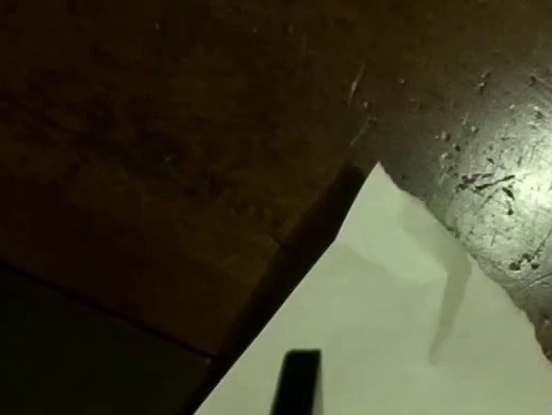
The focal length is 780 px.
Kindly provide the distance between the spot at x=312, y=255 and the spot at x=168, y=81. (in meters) 0.102 m
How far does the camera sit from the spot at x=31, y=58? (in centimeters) 34.7 cm
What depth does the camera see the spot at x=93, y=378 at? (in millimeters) 362 mm
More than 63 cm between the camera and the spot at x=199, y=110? nope
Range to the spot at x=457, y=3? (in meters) 0.386 m
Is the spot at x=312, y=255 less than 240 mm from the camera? nope
